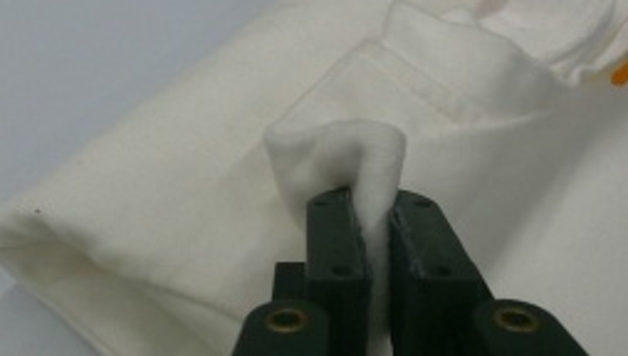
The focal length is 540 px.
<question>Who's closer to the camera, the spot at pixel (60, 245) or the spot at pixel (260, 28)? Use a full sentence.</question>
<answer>Of the spot at pixel (60, 245) and the spot at pixel (260, 28), the camera is closer to the spot at pixel (60, 245).</answer>
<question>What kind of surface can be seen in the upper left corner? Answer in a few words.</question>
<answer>A plain, pale grey surface</answer>
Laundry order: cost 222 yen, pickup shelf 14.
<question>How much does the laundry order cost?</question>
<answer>The laundry order costs 222 yen.</answer>
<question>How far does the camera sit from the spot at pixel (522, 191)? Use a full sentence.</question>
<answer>Relative to the camera, the spot at pixel (522, 191) sits at a depth of 16.7 centimeters.</answer>
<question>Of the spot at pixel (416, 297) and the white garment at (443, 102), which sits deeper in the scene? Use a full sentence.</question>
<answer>Of the spot at pixel (416, 297) and the white garment at (443, 102), the more remote from the camera is the white garment at (443, 102).</answer>
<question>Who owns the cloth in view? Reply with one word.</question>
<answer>Unknown</answer>
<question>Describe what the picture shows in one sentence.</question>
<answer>My dark gripper jaws are pinching a fold of off-white fabric, with more of the fabric spread out behind it and a bit of something orange at the right edge.</answer>
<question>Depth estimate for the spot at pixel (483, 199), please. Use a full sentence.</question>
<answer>The distance between the lens and the spot at pixel (483, 199) is 16.0 centimeters.</answer>
